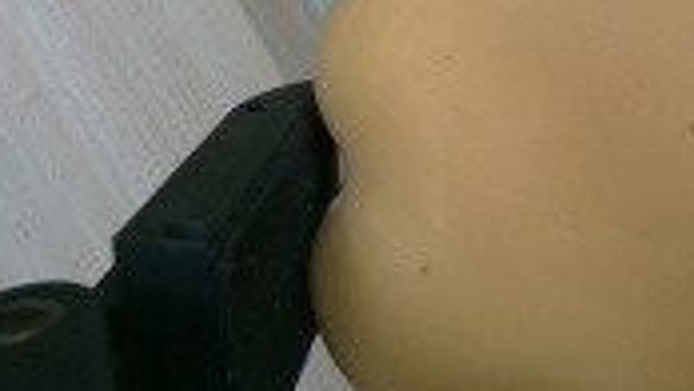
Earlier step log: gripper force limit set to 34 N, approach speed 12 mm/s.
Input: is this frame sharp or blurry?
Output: Blurry
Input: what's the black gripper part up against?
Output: a smooth tan object with rounded lobes
Input: The spot at x=456, y=105 is how far from the camera (centimetres)? Format: JSON
Output: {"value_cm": 7.6}
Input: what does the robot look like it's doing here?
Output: It seems to be touching or pressing the edge of a smooth tan object, though the exact task isn't clear.
Input: Camera distance of the spot at x=456, y=73 (centimetres)? Format: JSON
Output: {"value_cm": 7.5}
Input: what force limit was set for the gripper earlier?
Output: 34 N
Input: Depth of the spot seen at x=620, y=205 from the viewer (centimetres)? Format: JSON
Output: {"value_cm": 7.2}
Input: Estimate the distance from the camera to the spot at x=588, y=169. Give it in centimetres. Format: JSON
Output: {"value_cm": 7.3}
